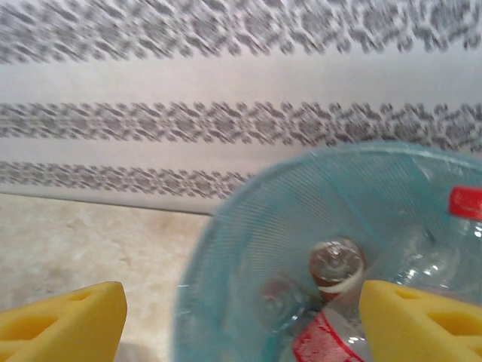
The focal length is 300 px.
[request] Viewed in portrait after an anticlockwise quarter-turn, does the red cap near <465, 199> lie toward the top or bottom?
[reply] top
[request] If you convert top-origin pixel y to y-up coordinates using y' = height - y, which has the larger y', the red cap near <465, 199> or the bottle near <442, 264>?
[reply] the red cap
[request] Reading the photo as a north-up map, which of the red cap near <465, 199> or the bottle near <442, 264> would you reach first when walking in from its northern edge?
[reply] the red cap
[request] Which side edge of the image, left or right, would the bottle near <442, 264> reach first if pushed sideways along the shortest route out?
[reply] right
